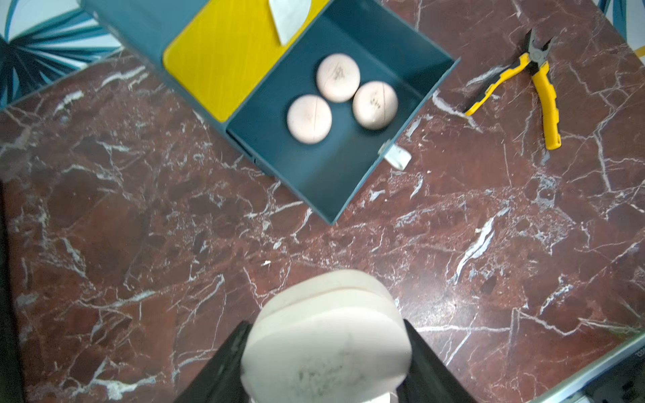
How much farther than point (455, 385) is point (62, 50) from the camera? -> Point (62, 50) is 30.7 centimetres farther back.
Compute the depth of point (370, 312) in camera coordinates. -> Looks like 7.0 centimetres.
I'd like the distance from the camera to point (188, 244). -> 32.7 centimetres from the camera.
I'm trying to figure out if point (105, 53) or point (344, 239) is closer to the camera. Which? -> Point (344, 239) is closer to the camera.
